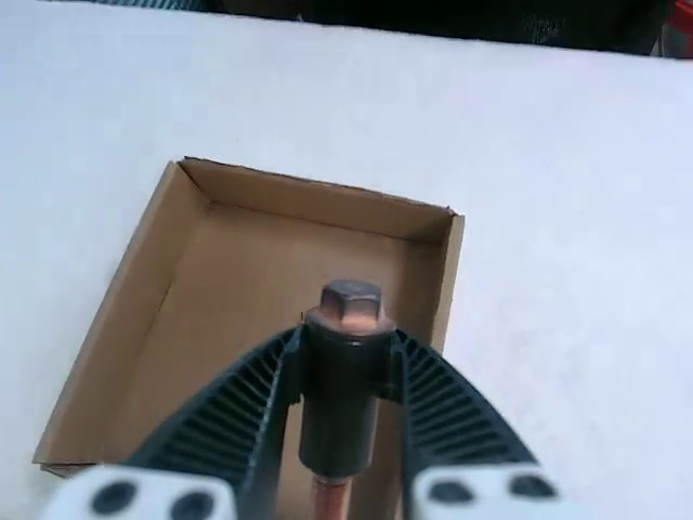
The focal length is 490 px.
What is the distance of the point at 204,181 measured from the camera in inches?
10.96

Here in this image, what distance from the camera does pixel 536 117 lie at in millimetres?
310

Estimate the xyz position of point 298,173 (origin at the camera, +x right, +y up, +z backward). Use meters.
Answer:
(-0.035, 0.054, -0.305)

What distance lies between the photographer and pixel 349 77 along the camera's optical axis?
0.331 metres

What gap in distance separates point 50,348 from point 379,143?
22.4cm

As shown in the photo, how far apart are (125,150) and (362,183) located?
15.8 cm

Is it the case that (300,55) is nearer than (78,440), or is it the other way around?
(78,440)

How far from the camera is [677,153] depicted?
0.295m

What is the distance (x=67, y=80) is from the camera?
349 millimetres

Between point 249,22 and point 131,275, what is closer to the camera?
point 131,275

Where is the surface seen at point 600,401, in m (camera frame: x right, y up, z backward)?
(0.122, -0.070, -0.244)

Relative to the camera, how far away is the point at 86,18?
1.222 ft

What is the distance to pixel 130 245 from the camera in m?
0.252

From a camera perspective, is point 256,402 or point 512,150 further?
point 512,150

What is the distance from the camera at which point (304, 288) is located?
273mm

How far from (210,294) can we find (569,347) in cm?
19.5

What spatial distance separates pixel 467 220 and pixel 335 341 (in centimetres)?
18.7

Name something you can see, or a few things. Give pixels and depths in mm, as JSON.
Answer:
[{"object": "open cardboard box", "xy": [322, 202], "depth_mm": 264}, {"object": "black sleeve", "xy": [338, 402], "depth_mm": 122}, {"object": "copper bolt", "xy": [349, 304], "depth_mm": 118}]
